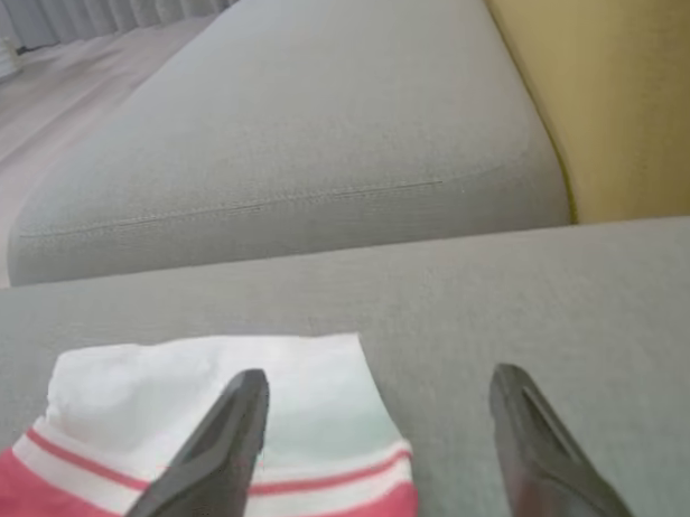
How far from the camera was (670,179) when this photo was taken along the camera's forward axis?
400 mm

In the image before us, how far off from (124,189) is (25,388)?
31.7cm

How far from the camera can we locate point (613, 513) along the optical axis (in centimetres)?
6.9

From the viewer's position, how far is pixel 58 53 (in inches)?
138.95

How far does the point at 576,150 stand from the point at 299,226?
25.4 centimetres

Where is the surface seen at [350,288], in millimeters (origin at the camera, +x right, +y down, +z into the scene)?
(3, 16, 294)

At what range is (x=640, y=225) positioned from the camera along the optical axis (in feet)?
1.011

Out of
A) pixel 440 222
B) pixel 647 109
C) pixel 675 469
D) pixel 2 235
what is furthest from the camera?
pixel 2 235

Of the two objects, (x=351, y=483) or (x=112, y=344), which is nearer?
(x=351, y=483)

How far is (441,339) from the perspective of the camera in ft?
0.784

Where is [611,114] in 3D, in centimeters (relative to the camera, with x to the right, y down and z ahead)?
(20.0, -10.8, 42.3)

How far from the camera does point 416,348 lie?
238 mm

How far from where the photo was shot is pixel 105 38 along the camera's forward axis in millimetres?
3614

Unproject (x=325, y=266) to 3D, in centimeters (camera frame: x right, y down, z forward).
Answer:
(-1.1, 0.6, 32.5)

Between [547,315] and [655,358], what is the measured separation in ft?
0.162

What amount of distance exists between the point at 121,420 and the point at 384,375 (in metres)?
0.105

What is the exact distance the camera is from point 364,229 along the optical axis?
1.620 ft

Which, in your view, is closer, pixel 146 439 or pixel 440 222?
pixel 146 439

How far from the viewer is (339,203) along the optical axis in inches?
19.48

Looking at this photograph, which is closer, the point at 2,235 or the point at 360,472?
the point at 360,472

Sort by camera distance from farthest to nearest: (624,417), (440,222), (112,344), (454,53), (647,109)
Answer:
(454,53), (440,222), (647,109), (112,344), (624,417)

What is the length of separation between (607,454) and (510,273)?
12.2 centimetres

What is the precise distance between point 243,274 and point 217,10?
3.623 metres
